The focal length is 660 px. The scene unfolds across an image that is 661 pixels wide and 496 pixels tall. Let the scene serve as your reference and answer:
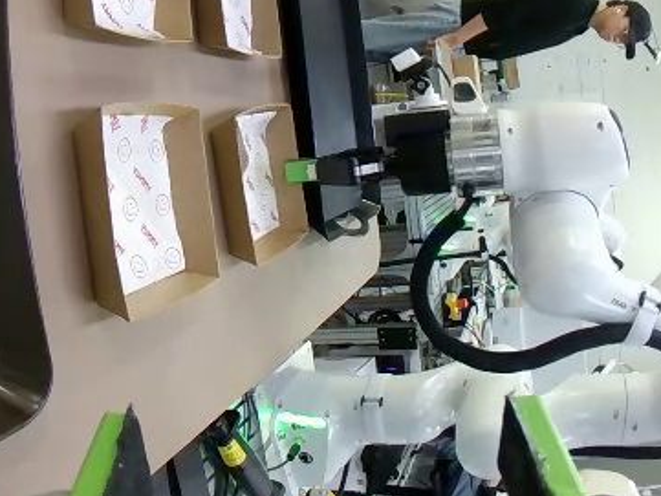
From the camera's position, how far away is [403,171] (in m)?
0.646

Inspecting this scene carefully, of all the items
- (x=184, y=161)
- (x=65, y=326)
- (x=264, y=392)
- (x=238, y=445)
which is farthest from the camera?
(x=264, y=392)

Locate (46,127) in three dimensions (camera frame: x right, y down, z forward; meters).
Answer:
(-0.182, -0.075, 0.393)

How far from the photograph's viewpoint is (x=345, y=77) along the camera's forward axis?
0.980m

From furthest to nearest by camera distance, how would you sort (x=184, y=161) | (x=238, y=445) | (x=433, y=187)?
(x=238, y=445), (x=433, y=187), (x=184, y=161)

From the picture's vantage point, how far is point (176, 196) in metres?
0.532

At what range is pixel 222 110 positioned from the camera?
2.044 ft

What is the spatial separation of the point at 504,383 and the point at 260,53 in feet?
1.903

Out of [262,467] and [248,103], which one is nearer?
[248,103]

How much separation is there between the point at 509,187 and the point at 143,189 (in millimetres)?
347

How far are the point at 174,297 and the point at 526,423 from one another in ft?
1.375

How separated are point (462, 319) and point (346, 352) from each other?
1.655 ft

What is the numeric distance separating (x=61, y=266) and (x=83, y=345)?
5.5 centimetres

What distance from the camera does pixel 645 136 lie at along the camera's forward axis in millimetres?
4261

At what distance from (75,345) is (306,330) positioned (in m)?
0.410

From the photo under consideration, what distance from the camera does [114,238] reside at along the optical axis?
41.9 cm

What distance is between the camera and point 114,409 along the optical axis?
441 millimetres

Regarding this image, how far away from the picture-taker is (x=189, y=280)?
0.533 meters

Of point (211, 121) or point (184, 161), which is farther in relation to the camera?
point (211, 121)

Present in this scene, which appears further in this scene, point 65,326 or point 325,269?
point 325,269

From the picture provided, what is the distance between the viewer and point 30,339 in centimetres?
34.1

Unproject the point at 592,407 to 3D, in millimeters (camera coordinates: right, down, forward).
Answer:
(354, 221, 838)

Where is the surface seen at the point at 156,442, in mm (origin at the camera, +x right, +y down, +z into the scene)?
(-134, 151, 488)
